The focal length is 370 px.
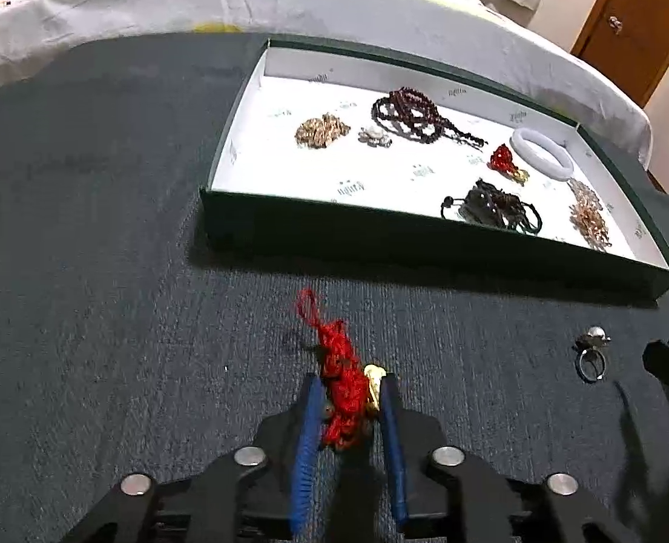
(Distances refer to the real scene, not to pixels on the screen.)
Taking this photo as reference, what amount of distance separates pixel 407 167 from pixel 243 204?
13.1cm

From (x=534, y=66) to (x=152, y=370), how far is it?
64.1 cm

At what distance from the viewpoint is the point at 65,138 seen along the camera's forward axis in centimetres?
19.8

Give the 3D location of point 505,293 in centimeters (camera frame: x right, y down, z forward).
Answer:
(9.1, 1.1, 18.5)

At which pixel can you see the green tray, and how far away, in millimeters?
[410, 250], 169 millimeters

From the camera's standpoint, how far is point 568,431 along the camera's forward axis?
140mm

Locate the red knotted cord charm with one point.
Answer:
[338,380]

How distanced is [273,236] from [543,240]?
5.06 inches

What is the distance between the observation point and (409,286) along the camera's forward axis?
0.573ft

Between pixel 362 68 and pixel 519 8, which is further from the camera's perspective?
pixel 519 8

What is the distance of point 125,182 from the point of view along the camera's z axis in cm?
18.3

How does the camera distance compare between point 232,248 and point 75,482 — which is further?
point 232,248

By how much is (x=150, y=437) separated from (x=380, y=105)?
0.906ft

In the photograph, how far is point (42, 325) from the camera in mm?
124

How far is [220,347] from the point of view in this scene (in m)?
0.138

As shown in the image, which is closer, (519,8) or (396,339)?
(396,339)

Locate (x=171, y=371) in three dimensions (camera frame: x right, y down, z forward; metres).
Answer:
(-0.062, 0.037, 0.127)

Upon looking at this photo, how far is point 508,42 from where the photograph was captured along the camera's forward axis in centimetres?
45.4

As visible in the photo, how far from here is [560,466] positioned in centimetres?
12.8
